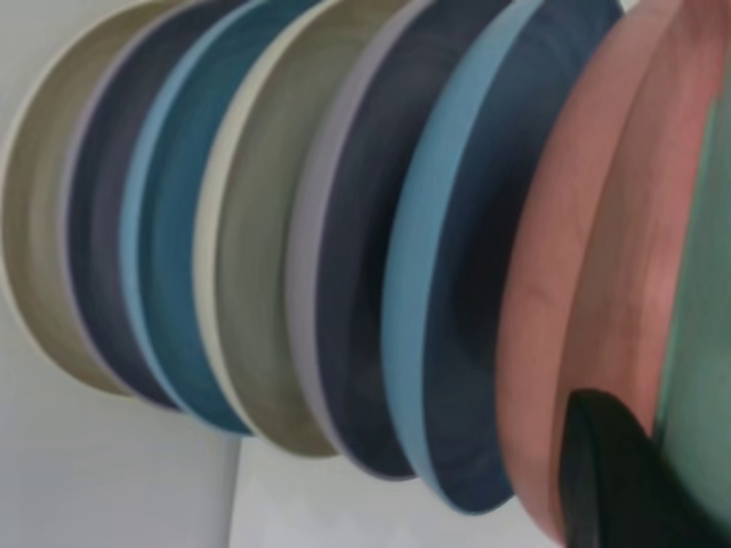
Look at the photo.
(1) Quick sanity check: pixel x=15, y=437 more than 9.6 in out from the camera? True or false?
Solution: True
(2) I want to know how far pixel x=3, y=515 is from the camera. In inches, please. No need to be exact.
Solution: 23 in
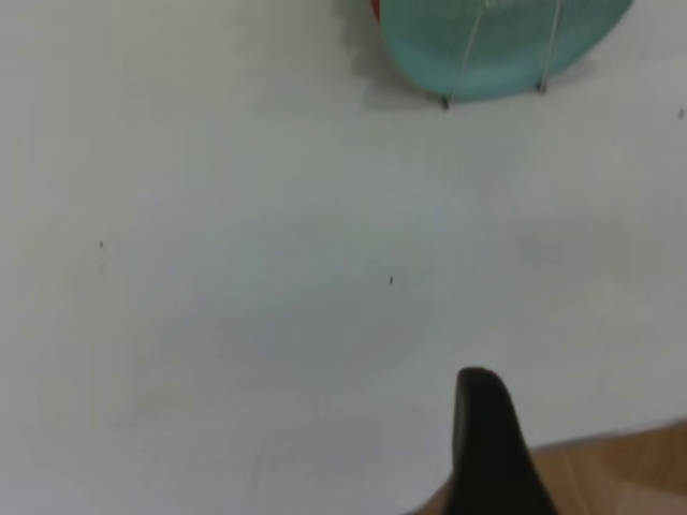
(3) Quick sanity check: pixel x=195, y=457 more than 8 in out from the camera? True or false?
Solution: True
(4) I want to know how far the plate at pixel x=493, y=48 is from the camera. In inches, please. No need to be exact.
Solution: 21 in
